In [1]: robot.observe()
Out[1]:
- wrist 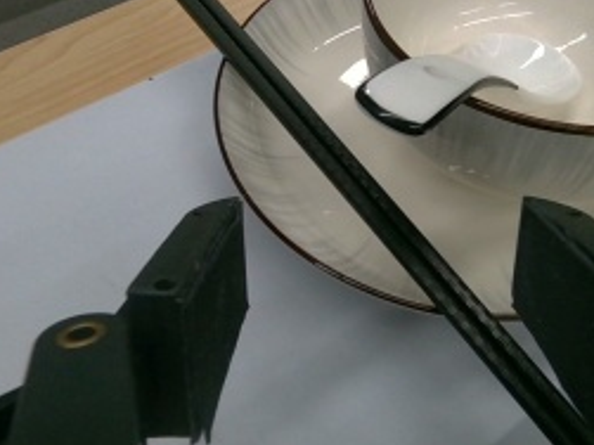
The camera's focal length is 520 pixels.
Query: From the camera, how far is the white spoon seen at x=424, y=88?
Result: 10.3 cm, roughly.
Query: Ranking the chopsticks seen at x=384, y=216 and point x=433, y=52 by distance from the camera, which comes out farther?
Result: It would be point x=433, y=52.
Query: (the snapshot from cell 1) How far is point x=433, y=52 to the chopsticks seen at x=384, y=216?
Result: I'd say 7.1 cm.
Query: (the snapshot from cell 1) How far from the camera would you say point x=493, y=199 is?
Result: Its depth is about 18.1 cm.
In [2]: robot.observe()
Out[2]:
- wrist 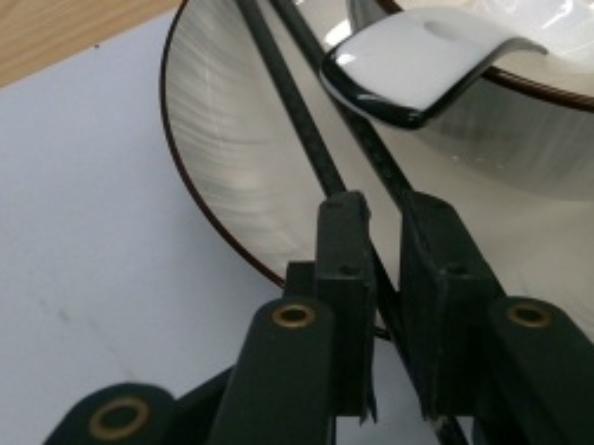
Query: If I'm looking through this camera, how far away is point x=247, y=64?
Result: I'd say 16.9 cm.
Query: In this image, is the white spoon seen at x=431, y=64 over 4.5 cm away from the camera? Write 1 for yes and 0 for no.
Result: 1
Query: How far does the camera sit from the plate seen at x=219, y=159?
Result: Around 14.4 cm.
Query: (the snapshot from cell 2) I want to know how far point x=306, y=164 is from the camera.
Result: The camera is 15.8 cm from point x=306, y=164.
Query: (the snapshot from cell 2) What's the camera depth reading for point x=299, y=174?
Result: It's 15.5 cm away.
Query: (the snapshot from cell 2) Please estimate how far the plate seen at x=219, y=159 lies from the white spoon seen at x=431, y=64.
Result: Best guess: 8.7 cm.
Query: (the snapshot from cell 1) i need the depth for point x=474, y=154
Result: Its depth is about 13.2 cm.
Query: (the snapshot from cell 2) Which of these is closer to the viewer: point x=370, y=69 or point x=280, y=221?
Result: Point x=370, y=69 is in front.
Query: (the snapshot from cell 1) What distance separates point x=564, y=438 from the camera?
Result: About 9.0 cm from the camera.
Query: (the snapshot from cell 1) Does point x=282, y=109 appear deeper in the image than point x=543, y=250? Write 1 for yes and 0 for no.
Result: 1
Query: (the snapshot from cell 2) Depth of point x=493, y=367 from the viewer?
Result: About 6.7 cm from the camera.
